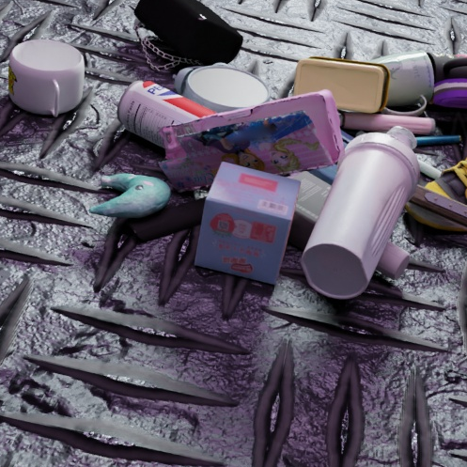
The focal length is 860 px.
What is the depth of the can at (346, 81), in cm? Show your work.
Opposite edges: (294, 78), (387, 91)
Actual size across the view ≈ 13.6 cm
Size in pixels = √((387 − 294)² + (91 − 78)²) = 94 px
Distance from the camera = focal length × actual size / size in pixels = 860 × 13.6 / 94 = 124.4 cm
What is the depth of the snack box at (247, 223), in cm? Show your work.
Opposite edges: (258, 170), (233, 275)
Actual size across the view ≈ 11.8 cm
Size in pixels = √((258 − 233)² + (275 − 170)²) = 108 px
Distance from the camera = focal length × actual size / size in pixels = 860 × 11.8 / 108 = 94.0 cm
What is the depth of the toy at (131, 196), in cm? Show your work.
Opposite edges: (101, 184), (171, 192)
Actual size across the view ≈ 8.0 cm
Size in pixels = √((171 − 101)² + (192 − 184)²) = 70 px
Distance from the camera = focal length × actual size / size in pixels = 860 × 8.0 / 70 = 98.3 cm
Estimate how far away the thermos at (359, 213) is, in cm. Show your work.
Opposite edges: (405, 127), (336, 299)
Actual size across the view ≈ 20.1 cm
Size in pixels = √((405 − 336)² + (299 − 127)²) = 185 px
Distance from the camera = focal length × actual size / size in pixels = 860 × 20.1 / 185 = 93.4 cm
